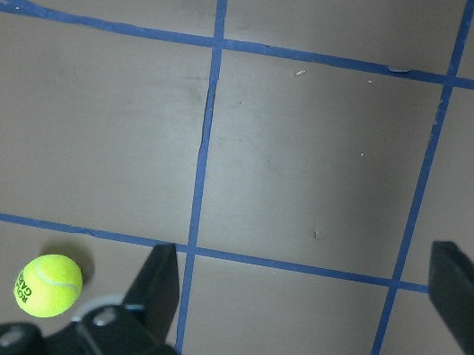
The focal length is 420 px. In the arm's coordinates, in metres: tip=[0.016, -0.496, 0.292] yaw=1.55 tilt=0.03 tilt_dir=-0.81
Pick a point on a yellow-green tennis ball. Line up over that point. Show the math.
Yellow-green tennis ball: at (48, 284)
Going straight down, the gripper lands at: (296, 122)
Gap right in the image: about -0.264 m
Gap up in the image: about -0.162 m
Image right, in the arm's axes = (cos(yaw), sin(yaw)) = (cos(1.55), sin(1.55)) = (0.021, 1.000)
Image up, in the arm's axes = (-sin(yaw), cos(yaw)) = (-1.000, 0.021)
Move = gap right * image right + gap up * image up = -0.264 * (0.021, 1.000) + (-0.162) * (-1.000, 0.021) = (0.156, -0.267) m
Goal = tip + move = (0.016, -0.496) + (0.156, -0.267) = (0.172, -0.763) m
Length of the move = sqrt(0.156^2 + (-0.267)^2) = 0.309 m
Lined up before the move (within 0.02 m)? 0.309 >= 0.02, so no
